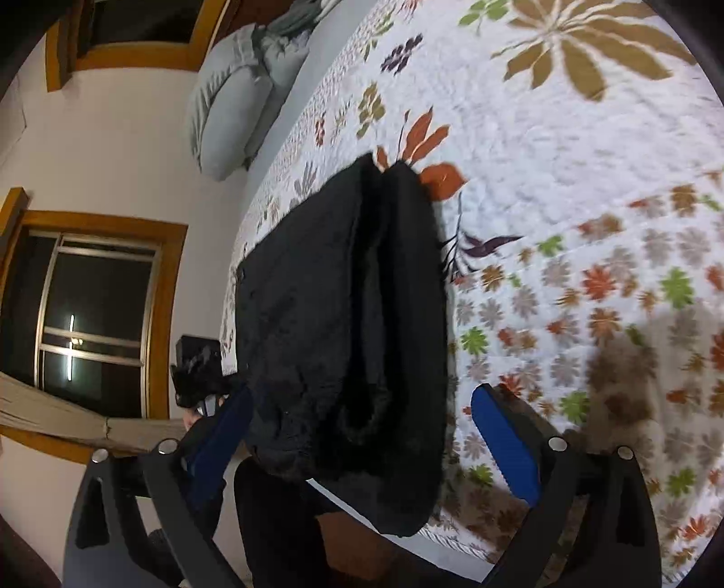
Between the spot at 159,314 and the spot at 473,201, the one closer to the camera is the spot at 473,201.
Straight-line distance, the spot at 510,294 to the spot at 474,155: 8 cm.
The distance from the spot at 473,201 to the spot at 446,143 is 6 cm.
